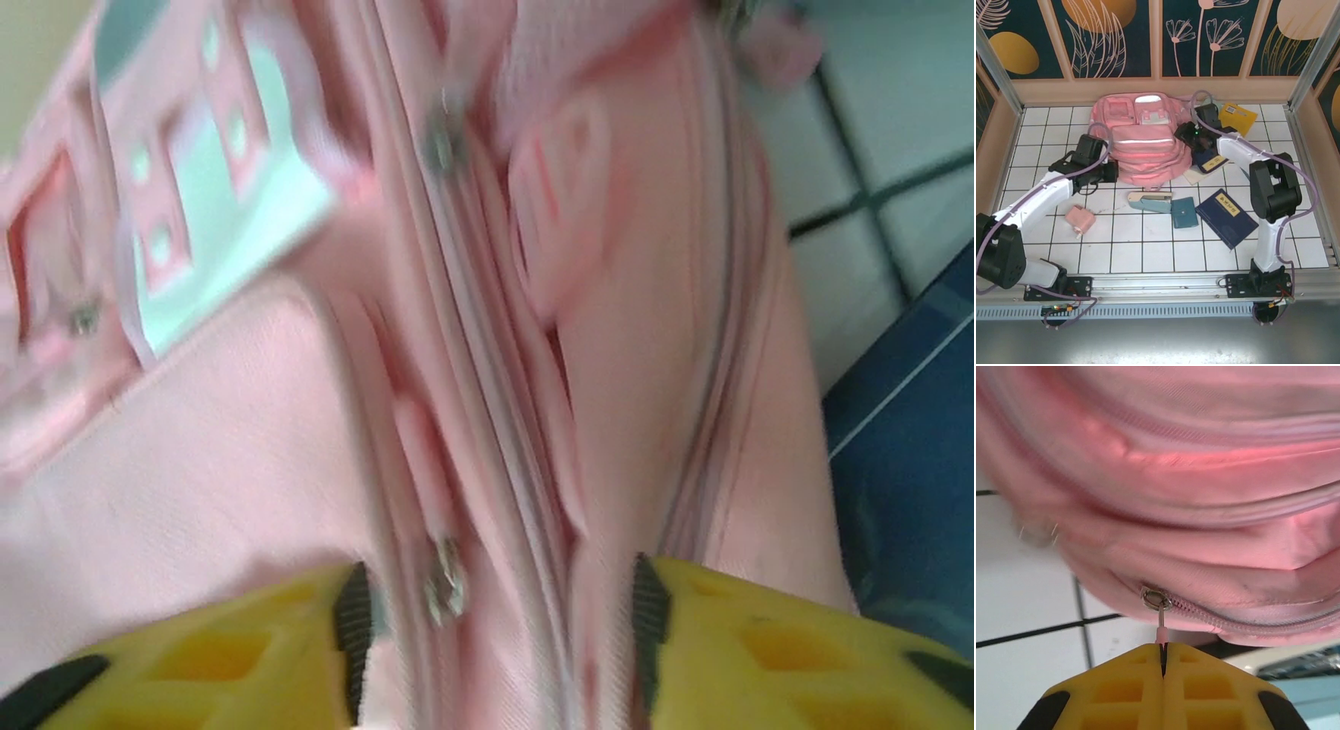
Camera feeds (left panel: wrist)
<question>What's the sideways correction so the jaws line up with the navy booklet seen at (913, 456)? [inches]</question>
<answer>3.7 in to the right</answer>
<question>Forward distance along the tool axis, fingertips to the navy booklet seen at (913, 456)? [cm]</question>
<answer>about 4.4 cm</answer>
